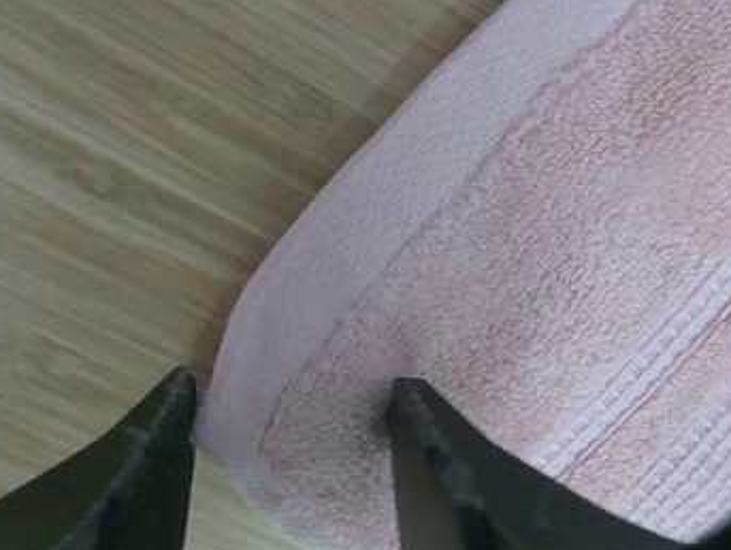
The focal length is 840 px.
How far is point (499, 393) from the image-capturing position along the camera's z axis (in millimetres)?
159

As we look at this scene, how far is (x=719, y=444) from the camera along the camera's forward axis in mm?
172

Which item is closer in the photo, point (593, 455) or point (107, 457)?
point (107, 457)

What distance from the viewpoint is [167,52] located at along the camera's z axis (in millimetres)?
136

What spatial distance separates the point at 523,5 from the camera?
0.469 ft

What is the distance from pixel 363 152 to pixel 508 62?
0.094 feet

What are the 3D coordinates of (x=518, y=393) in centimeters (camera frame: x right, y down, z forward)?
(2.9, 2.2, 16.0)

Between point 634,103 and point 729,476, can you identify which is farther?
point 729,476

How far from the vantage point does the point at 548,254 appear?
0.504 feet

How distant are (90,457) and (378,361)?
0.209 ft

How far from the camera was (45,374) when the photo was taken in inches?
5.68

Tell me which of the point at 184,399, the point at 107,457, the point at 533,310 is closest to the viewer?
the point at 107,457

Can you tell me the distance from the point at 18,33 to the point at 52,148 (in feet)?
0.061

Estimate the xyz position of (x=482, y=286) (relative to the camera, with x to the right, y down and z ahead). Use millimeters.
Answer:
(21, 2, 153)

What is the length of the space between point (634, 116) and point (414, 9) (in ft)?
0.140

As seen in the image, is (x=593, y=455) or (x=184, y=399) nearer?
(x=184, y=399)

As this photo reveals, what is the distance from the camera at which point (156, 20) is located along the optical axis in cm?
13.4

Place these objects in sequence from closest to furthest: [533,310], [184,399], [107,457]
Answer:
[107,457], [184,399], [533,310]

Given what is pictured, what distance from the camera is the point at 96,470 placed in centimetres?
9.8

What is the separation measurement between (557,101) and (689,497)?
0.088 metres

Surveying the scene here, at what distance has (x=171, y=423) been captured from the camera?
0.120 meters

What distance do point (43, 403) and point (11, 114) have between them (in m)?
0.051

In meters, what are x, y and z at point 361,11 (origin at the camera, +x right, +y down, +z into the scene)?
(-0.001, -0.044, 0.140)
